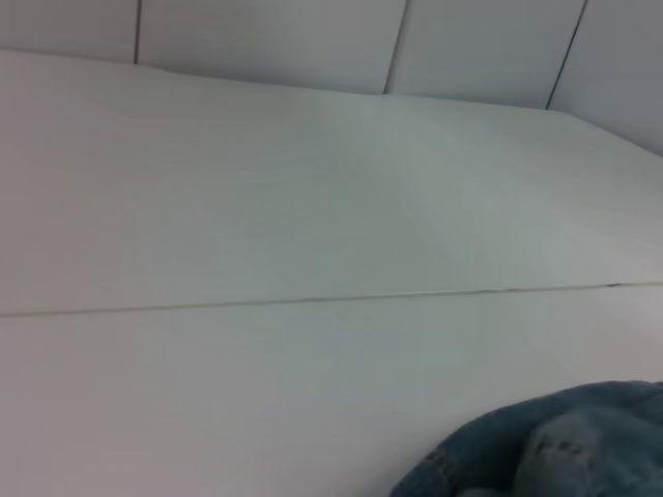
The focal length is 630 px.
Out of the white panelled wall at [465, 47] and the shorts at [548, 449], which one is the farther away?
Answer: The white panelled wall
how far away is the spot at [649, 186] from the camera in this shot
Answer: 87.7 cm
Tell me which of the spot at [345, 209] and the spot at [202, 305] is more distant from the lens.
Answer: The spot at [345, 209]
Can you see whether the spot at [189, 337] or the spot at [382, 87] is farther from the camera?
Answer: The spot at [382, 87]
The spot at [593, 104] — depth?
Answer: 116.7 cm
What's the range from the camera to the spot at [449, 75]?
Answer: 108.7 cm
